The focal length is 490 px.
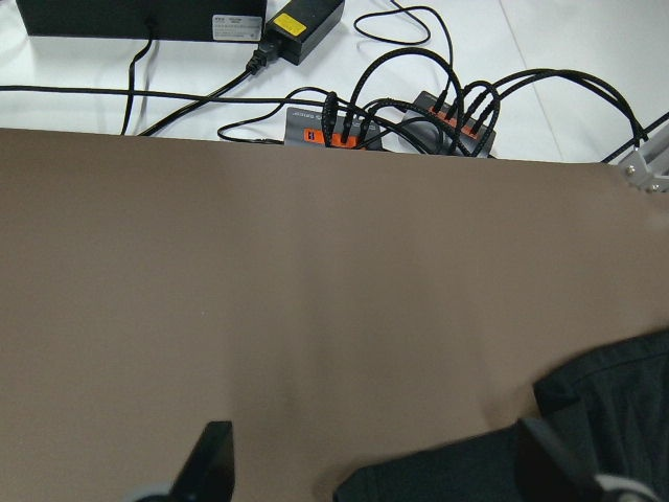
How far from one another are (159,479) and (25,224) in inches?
6.90

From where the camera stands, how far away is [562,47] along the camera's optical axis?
26.28 inches

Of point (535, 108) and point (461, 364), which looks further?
point (535, 108)

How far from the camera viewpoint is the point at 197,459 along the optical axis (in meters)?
0.12

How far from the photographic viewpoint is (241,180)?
35.6 cm

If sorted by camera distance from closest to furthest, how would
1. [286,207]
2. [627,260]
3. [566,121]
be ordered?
[286,207] → [627,260] → [566,121]

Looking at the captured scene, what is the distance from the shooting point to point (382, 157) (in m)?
0.40

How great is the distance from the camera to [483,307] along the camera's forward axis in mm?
359

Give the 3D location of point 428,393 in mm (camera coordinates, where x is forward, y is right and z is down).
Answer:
(316, 60, 91)

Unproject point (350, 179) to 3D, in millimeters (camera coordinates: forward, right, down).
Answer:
(383, 12, -58)

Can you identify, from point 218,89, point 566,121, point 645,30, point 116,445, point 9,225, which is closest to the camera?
point 116,445

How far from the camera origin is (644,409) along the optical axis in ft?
1.12

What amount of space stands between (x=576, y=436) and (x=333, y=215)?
21.9 cm

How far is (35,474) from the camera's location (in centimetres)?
24.2

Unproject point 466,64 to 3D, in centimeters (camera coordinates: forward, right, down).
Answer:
(60.1, 16.3, -23.4)

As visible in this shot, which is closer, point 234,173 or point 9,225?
point 9,225

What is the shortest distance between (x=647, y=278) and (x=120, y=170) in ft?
1.41

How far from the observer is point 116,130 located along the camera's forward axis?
1.387ft

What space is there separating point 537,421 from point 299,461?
17.5cm

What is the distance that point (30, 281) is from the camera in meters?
0.28

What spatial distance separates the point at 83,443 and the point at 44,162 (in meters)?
0.18

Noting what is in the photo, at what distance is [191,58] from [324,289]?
0.990ft

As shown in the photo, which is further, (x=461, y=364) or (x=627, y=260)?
(x=627, y=260)
